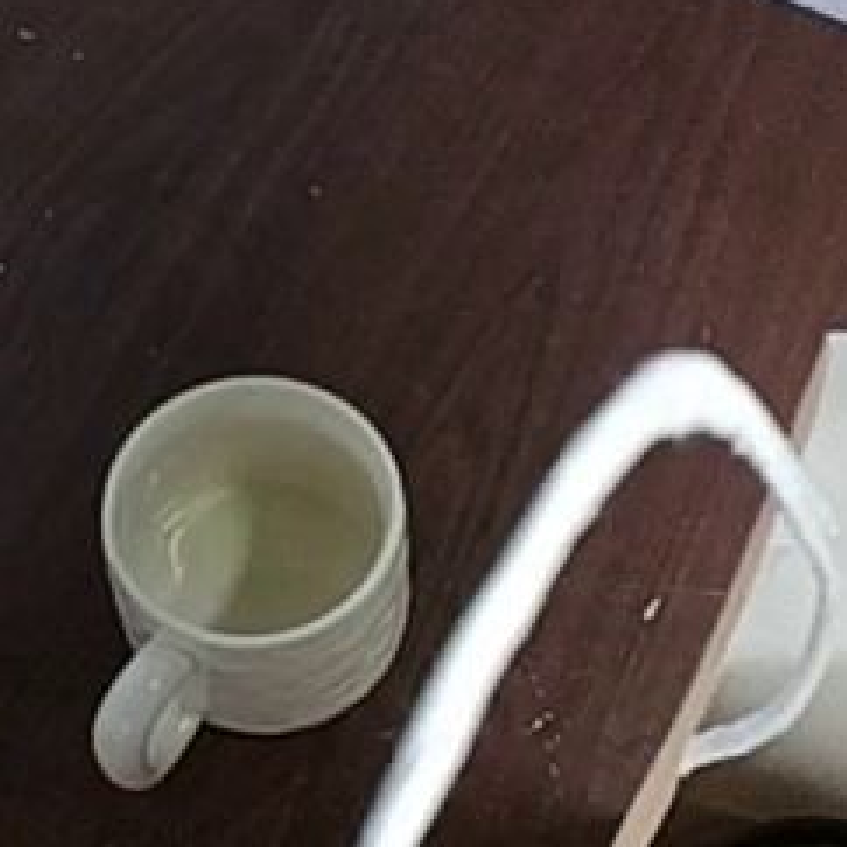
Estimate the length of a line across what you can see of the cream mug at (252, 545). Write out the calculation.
Actual size ≈ 11.8 cm
Edge pixels: (252, 379), (252, 733)
Size in the image = 733 - 379 = 354 px
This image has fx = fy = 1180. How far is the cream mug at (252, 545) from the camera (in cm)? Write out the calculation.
Distance from the camera = focal length × actual size / size in the image = 1180 × 11.8 / 354 = 39.3 cm
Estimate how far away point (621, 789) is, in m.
0.38
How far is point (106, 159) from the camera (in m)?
0.54
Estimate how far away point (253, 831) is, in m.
0.38
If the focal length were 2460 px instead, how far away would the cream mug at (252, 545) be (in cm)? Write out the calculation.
Distance from the camera = focal length × actual size / size in the image = 2460 × 11.8 / 354 = 82.0 cm
